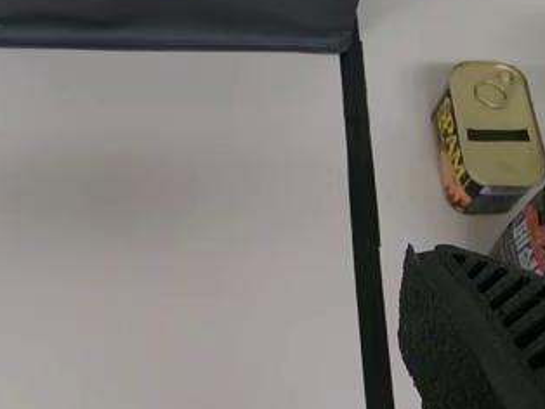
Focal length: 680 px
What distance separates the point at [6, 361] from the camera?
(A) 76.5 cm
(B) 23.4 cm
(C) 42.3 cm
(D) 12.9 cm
(C)
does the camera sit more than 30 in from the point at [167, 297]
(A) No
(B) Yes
(A)
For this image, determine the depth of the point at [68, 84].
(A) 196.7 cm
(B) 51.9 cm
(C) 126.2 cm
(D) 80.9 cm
(B)
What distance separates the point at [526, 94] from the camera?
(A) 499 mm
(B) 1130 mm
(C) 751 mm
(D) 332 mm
(A)
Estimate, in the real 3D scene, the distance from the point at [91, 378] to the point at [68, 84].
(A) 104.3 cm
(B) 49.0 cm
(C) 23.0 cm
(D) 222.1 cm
(C)
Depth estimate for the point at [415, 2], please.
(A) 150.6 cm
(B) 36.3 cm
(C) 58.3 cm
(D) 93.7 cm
(C)
